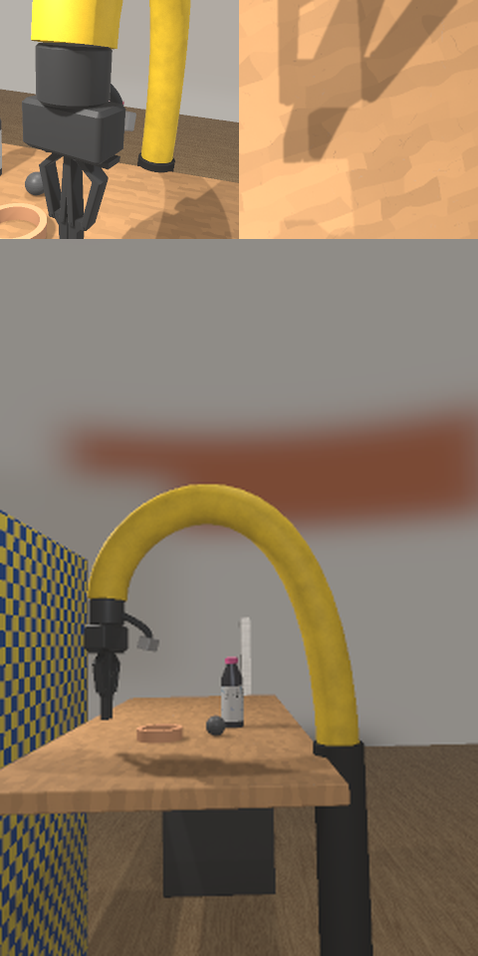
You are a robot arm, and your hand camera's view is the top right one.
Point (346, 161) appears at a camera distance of 19.9 centimeters.
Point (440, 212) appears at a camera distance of 22.2 centimeters.
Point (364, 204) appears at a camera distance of 20.6 centimeters.
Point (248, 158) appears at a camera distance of 18.0 centimeters.
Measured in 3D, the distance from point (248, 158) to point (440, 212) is 13.2 centimeters.
